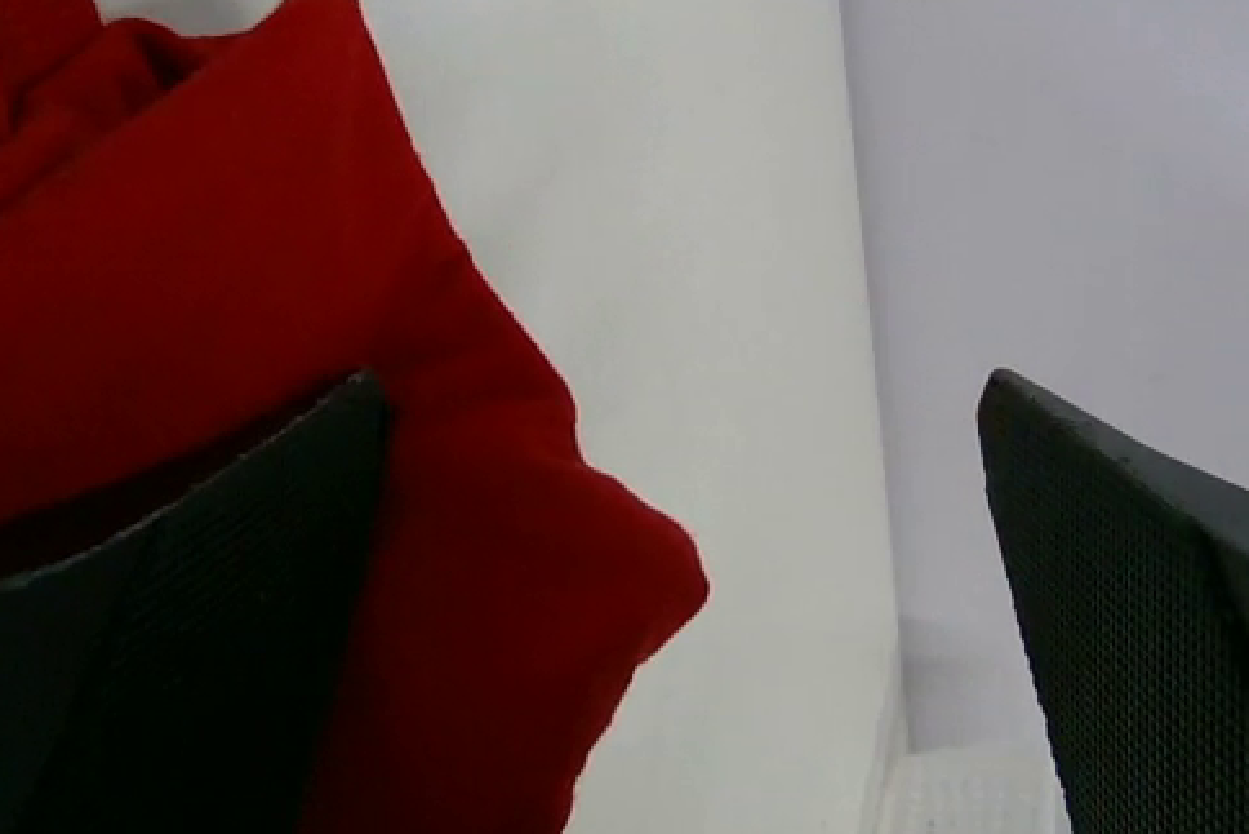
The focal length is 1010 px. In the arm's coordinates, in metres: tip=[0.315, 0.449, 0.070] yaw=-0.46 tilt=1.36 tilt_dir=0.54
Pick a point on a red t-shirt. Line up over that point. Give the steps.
Red t-shirt: pixel (166, 290)
Spot straight below the gripper: (561, 380)
Error right in the image ≈ -0.058 m
Error up in the image ≈ 0.011 m
Image right, in the arm's axes = (cos(yaw), sin(yaw)) = (cos(-0.46), sin(-0.46)) = (0.896, -0.444)
Image up, in the arm's axes = (-sin(yaw), cos(yaw)) = (0.444, 0.896)
Move = error right × image right + error up × image up = -0.058 × (0.896, -0.444) + 0.011 × (0.444, 0.896) = (-0.047, 0.036) m
New position = tip + move = (0.315, 0.449) + (-0.047, 0.036) = (0.268, 0.485) m
Length of the move = √((-0.047)² + 0.036²) = 0.059 m
Already lined up (within 0.02 m)? 0.059 ≥ 0.02, so no
